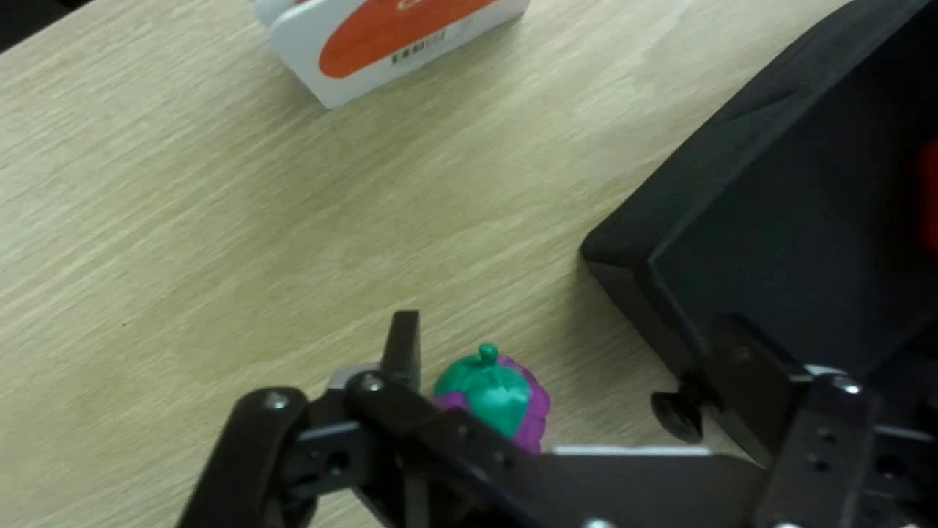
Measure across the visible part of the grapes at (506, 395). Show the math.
Actual size ≈ 4.3 cm
Edge pixels: (448, 367), (546, 415)
Size in pixels = √((546 − 448)² + (415 − 367)²) = 109 px
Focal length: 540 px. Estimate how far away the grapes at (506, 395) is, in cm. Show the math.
Distance from the camera = focal length × actual size ÷ size in pixels = 540 × 4.3 ÷ 109 = 21.3 cm
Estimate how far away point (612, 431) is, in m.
0.245
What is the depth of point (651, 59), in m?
0.227
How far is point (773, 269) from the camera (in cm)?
24.1
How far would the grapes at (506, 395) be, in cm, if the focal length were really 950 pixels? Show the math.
Distance from the camera = focal length × actual size ÷ size in pixels = 950 × 4.3 ÷ 109 = 37.5 cm
